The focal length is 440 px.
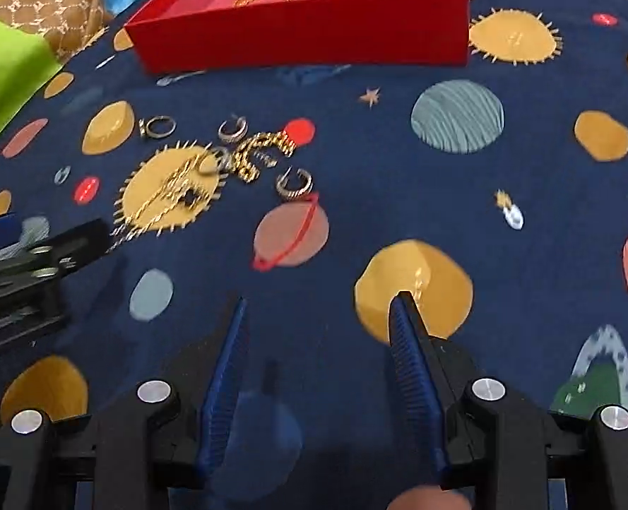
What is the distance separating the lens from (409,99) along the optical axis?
22.8 cm

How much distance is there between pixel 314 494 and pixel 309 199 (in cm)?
13.1

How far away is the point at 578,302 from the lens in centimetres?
15.0

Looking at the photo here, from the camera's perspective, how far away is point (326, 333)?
0.17 meters

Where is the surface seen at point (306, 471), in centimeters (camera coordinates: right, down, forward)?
(-0.3, 7.7, 14.3)

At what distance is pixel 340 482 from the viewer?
13.8 centimetres

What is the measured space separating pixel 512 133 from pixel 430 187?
5.5cm

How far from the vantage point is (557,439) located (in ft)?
0.23

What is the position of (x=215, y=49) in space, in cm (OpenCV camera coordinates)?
(-6.8, -13.8, 26.8)

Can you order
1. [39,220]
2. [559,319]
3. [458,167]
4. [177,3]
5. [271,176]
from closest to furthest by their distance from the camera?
1. [559,319]
2. [458,167]
3. [271,176]
4. [39,220]
5. [177,3]

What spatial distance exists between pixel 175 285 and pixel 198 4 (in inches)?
11.14

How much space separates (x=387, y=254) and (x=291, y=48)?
15.4cm

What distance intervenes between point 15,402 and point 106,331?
0.224ft

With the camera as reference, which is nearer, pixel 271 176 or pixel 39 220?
pixel 271 176

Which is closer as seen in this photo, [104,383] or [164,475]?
[164,475]

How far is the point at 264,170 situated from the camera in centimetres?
22.5

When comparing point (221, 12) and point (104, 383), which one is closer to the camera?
point (104, 383)

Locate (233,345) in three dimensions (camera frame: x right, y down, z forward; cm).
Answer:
(-1.9, 2.2, 10.1)

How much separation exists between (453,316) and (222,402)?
104 millimetres

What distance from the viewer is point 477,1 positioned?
0.28m

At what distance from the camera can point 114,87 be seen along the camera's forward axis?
0.31 metres

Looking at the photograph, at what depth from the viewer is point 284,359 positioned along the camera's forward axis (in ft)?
0.55

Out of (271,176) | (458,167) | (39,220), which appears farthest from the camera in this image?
(39,220)
